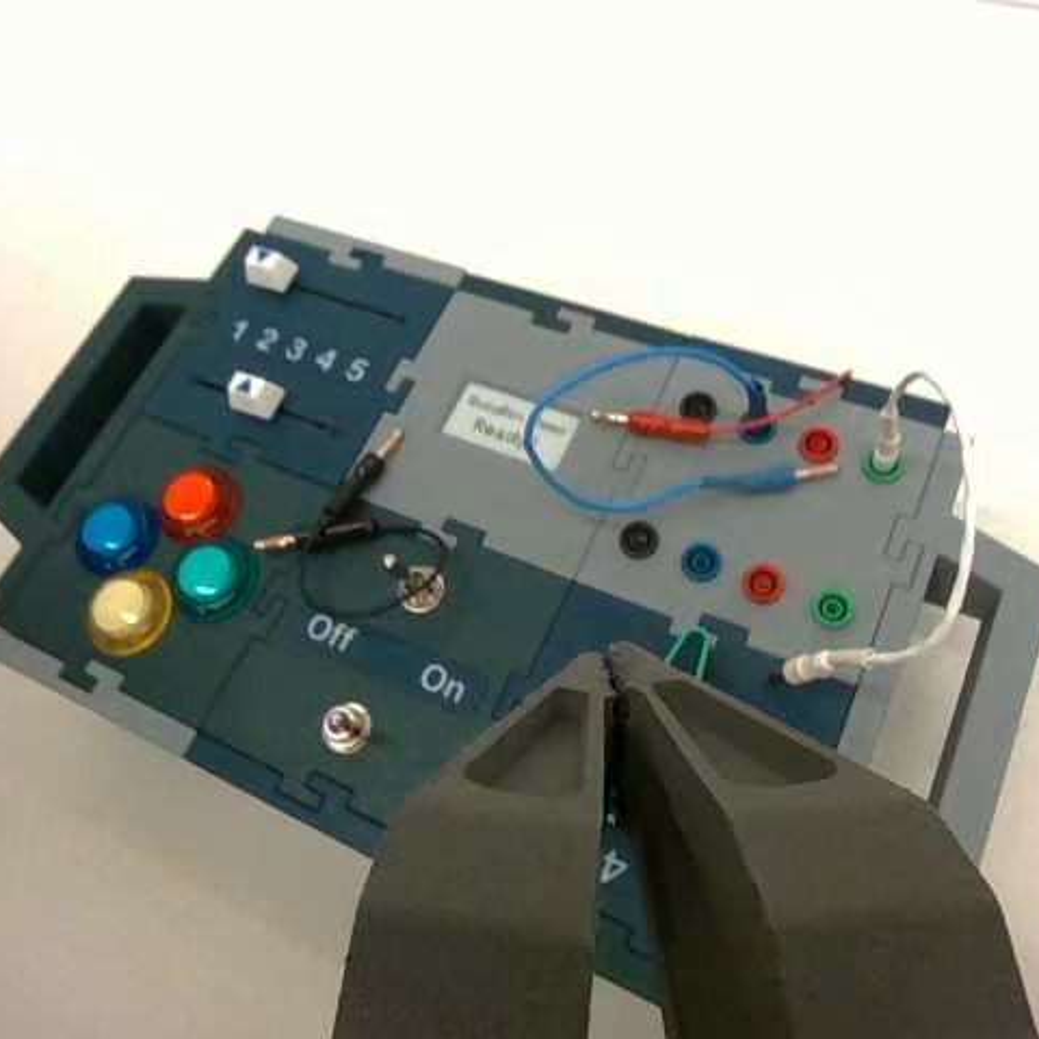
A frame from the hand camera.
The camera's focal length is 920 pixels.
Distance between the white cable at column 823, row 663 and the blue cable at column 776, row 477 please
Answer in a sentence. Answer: That's roughly 77mm.
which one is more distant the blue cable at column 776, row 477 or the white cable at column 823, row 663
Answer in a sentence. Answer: It would be the blue cable.
